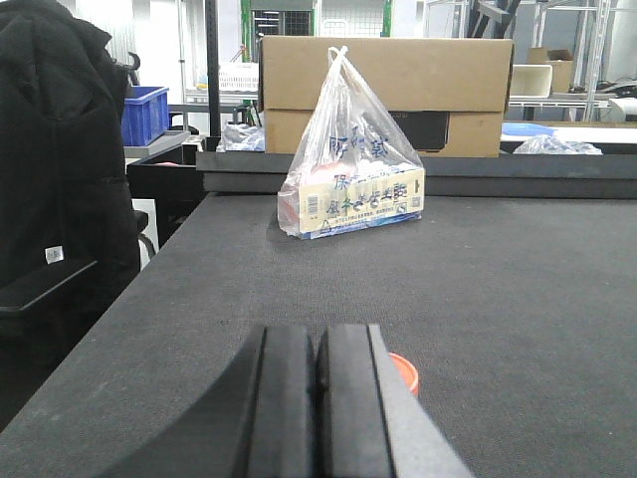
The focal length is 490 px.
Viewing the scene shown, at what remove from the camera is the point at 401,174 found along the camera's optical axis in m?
0.732

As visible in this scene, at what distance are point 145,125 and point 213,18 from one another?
1.656 feet

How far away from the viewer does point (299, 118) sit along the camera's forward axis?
87.9cm

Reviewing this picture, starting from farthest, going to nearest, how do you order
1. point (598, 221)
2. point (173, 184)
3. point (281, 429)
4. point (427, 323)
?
point (173, 184)
point (598, 221)
point (427, 323)
point (281, 429)

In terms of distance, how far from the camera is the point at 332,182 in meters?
0.670

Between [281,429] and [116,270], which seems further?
[116,270]

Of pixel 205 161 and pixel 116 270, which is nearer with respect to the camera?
pixel 205 161

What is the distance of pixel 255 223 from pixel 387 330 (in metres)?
0.349

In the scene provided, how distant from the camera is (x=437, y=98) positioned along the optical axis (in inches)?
34.84

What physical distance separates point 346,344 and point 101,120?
3.071 ft

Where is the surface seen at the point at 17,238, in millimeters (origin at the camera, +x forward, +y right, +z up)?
(871, -508, -39)

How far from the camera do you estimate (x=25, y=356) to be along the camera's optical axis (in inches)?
36.12

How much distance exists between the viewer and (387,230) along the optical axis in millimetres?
718

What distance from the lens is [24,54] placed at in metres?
0.886

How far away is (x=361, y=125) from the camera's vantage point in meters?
0.733

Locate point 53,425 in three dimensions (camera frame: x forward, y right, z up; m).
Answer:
(0.330, -0.169, -0.140)

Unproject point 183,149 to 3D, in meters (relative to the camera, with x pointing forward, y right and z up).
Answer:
(1.354, -0.338, 0.183)

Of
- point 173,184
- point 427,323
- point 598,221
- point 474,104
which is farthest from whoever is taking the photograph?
point 173,184

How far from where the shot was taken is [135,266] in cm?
100.8

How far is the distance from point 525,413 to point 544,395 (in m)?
0.030

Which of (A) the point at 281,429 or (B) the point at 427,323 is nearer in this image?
(A) the point at 281,429

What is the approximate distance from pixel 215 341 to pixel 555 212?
64.6cm

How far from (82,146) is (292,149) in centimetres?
38.6
